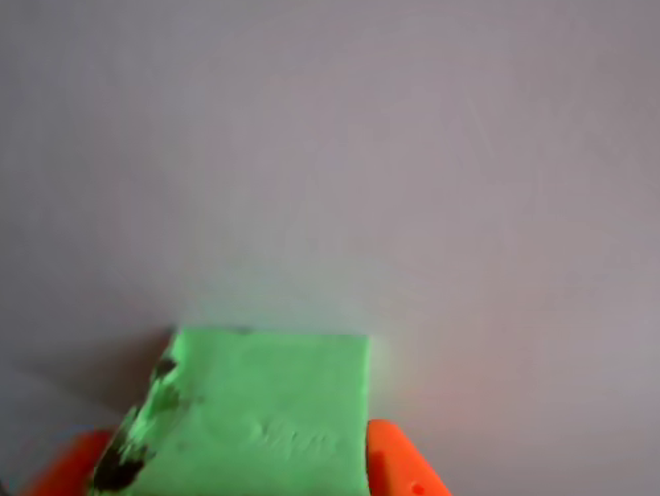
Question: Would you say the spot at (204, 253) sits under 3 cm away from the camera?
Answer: no

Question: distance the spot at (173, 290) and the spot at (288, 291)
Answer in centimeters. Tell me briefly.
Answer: Estimated: 2.0 cm.

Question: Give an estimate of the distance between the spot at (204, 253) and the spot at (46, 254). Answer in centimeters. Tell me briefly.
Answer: That's roughly 2.7 cm.

